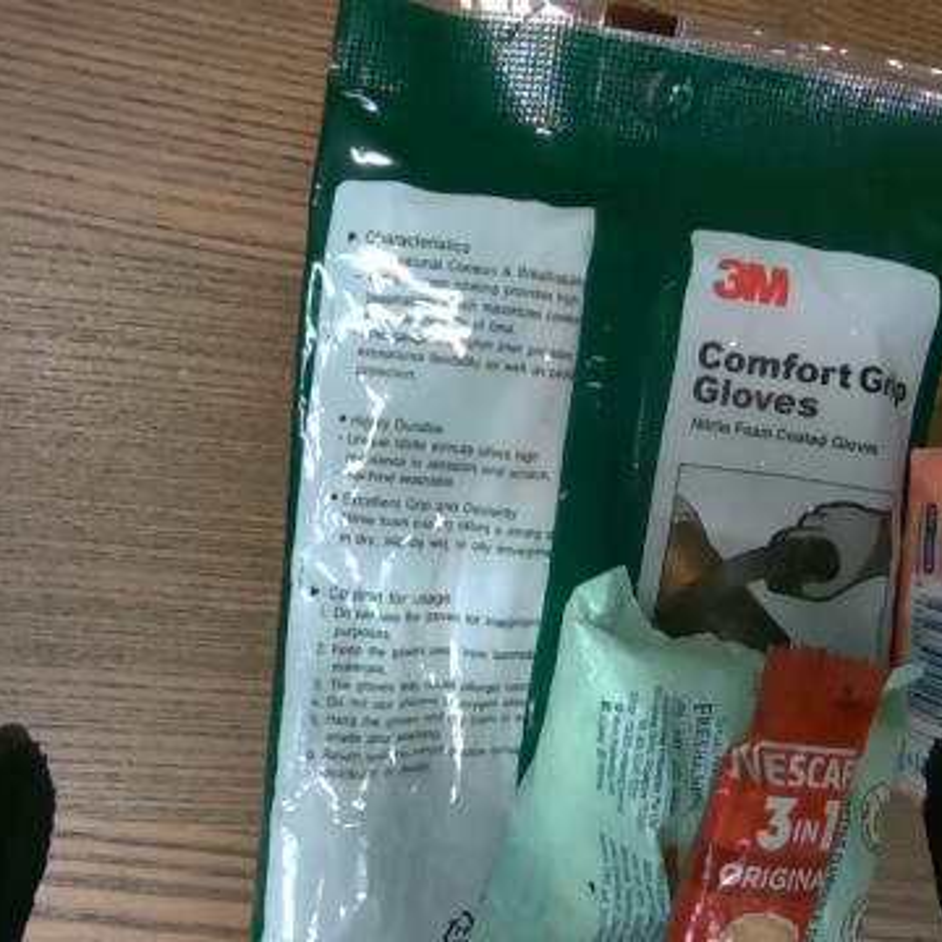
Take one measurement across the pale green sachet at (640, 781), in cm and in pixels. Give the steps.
Actual span ≈ 3.1 cm
Edge pixels: (537, 751), (705, 801)
Span in the image = √((705 - 537)² + (801 - 751)²) = 175 px
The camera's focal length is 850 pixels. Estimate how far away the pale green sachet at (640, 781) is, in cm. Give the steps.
Depth = focal length × actual span / span in the image = 850 × 3.1 / 175 = 15.1 cm
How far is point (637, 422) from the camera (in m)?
0.171
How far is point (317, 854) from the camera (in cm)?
16.7
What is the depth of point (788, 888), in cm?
13.8
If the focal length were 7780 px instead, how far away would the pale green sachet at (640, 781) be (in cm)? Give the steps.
Depth = focal length × actual span / span in the image = 7780 × 3.1 / 175 = 137.8 cm
